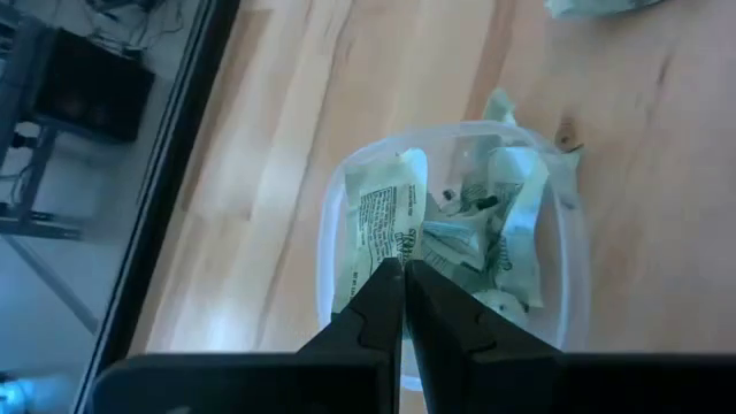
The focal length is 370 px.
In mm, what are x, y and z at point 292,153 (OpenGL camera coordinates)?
(-51, 37, -241)

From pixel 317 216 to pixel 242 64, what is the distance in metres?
0.16

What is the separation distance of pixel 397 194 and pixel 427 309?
0.156ft

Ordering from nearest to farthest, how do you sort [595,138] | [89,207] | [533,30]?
1. [595,138]
2. [533,30]
3. [89,207]

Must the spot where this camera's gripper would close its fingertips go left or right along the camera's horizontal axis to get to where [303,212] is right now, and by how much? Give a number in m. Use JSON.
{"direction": "left", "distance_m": 0.051}

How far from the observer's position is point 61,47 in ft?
6.26

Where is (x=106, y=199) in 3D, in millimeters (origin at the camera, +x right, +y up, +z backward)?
(-1656, 68, -2306)

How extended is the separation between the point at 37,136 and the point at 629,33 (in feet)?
10.24

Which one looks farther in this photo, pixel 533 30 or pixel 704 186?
pixel 533 30

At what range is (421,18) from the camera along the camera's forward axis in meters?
0.21

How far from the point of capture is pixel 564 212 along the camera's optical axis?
0.15 m

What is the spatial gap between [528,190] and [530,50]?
93mm

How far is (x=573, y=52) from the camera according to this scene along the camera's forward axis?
0.522 ft

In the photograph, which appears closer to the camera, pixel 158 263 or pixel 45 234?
pixel 158 263

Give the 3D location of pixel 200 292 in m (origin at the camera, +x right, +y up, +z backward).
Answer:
(-0.122, -0.059, -0.265)

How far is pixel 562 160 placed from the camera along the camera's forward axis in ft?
0.49

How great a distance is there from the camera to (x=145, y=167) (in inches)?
83.16

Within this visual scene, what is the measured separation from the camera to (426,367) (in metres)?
0.08

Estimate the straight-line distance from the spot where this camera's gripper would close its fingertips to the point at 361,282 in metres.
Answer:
0.01

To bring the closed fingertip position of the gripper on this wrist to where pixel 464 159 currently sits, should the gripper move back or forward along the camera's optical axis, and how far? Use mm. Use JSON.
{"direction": "forward", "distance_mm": 62}

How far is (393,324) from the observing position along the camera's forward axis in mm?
67

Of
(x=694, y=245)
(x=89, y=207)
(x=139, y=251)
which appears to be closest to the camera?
(x=694, y=245)

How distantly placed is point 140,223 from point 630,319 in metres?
0.32

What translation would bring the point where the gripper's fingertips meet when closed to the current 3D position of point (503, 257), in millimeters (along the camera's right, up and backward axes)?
(31, 4, -7)

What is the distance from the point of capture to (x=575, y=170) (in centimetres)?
14.8

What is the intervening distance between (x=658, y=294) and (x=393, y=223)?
0.10 metres

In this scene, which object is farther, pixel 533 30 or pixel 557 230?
pixel 533 30
